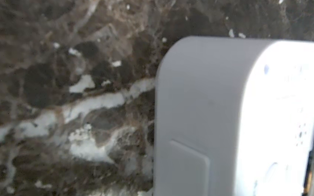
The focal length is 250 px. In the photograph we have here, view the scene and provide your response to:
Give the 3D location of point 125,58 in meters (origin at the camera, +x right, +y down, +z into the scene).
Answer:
(-0.012, -0.014, 0.098)

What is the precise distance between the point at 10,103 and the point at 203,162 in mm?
63

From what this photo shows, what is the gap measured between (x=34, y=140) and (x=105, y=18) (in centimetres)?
4.5

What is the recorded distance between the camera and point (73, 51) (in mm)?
86

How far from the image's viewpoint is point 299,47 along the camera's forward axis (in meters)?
0.083

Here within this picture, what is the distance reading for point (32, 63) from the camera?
3.12 inches

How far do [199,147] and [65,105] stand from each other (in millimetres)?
48

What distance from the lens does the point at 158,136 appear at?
103 millimetres

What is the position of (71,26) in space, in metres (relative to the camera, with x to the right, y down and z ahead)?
(-0.028, -0.022, 0.085)

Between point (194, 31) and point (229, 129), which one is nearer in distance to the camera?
point (229, 129)

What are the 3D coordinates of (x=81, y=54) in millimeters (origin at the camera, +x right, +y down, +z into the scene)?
(-26, -14, 88)

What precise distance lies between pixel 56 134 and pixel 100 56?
1.17 inches

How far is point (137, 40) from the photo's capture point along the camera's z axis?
0.327 feet

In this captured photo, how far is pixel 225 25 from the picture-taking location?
0.129 m

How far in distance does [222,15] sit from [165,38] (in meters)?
0.038

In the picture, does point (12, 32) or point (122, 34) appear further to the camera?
point (122, 34)

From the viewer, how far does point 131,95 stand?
0.102m

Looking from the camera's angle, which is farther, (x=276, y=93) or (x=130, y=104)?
(x=130, y=104)

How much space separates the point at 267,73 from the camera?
0.245 feet

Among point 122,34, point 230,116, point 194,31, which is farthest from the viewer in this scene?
point 194,31

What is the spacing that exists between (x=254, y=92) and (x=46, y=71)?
0.065 meters

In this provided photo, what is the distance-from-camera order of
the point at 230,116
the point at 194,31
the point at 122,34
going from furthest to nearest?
the point at 194,31 → the point at 122,34 → the point at 230,116

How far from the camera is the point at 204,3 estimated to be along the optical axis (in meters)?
0.118
